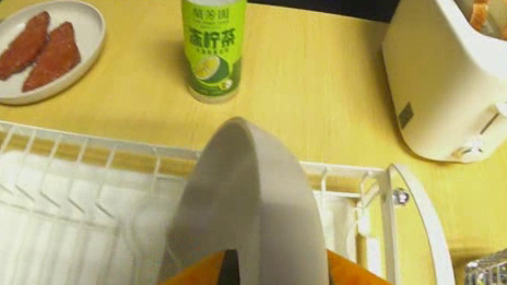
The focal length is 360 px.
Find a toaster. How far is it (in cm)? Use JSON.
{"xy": [462, 63], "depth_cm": 27.9}
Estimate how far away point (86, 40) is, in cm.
40.1
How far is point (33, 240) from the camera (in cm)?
24.0
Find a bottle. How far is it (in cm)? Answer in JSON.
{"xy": [214, 15], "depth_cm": 28.9}
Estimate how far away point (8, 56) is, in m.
0.36
